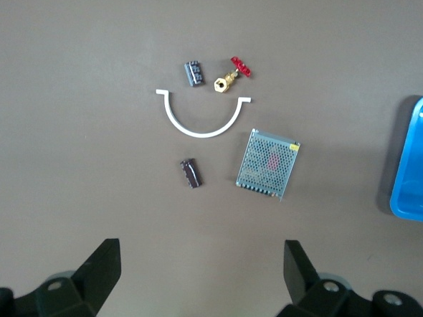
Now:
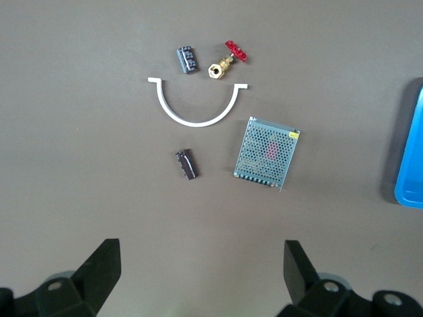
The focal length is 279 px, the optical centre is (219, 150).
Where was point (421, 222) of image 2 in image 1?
[416, 233]
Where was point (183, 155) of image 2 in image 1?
[187, 164]
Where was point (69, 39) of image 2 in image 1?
[82, 51]
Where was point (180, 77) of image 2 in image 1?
[186, 90]
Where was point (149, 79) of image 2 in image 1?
[157, 91]
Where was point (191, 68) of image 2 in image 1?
[197, 82]
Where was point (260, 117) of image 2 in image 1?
[262, 129]
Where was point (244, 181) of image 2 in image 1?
[246, 190]
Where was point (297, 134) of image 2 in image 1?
[297, 146]
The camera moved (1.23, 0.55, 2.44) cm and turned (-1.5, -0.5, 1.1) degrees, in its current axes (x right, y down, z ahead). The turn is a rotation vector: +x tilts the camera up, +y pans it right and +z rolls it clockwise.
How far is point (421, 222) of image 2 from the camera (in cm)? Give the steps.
In image 1: (416, 233)
Lens distortion: small
Corrected for the turn = (416, 233) rotated by (1.5, 0.5, -1.1) degrees = (420, 222)
Parallax in x = 420 - 421 = -1 px, too small to triangulate
Depth by eye ~ 60.3 cm
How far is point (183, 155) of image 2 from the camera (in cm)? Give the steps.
In image 1: (187, 164)
Lens distortion: small
Corrected for the turn = (187, 164) rotated by (1.5, 0.5, -1.1) degrees = (190, 157)
Parallax in x = 190 - 183 = 7 px, too small to triangulate
Depth by eye ~ 58.0 cm
